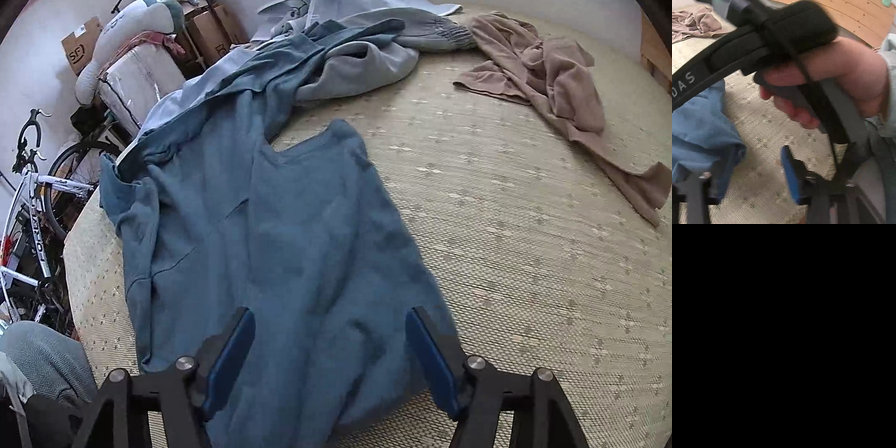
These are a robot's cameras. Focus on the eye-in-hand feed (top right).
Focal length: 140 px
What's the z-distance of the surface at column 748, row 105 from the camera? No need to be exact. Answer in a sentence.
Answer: From the look of it, the surface at column 748, row 105 is 0.23 m from the camera.
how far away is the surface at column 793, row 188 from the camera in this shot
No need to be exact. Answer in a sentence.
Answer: Measured from the camera, the surface at column 793, row 188 is 0.08 m away.
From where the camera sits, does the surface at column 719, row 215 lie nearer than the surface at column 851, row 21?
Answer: yes
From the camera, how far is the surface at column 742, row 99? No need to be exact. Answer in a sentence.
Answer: The distance between the lens and the surface at column 742, row 99 is 0.23 m.
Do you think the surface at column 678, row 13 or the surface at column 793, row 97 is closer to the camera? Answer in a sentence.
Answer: Checking the surface at column 678, row 13 against the surface at column 793, row 97, the one with less depth is the surface at column 793, row 97.
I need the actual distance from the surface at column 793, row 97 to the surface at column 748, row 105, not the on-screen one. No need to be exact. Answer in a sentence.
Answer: The surface at column 748, row 105 lies at a distance from the surface at column 793, row 97 of about 0.12 m.
